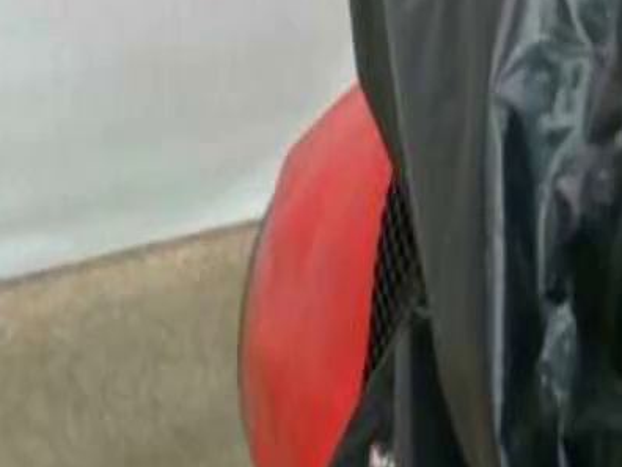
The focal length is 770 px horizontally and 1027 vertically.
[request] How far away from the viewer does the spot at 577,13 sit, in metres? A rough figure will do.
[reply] 0.07 m.
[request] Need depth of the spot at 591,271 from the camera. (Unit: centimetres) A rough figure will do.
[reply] 7 cm.
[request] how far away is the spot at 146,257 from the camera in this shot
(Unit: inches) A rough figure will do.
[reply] 22 in.
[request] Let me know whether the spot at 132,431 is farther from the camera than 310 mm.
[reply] Yep.
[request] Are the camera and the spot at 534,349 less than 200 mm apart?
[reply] Yep.
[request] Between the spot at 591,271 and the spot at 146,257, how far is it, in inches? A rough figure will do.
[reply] 20 in.
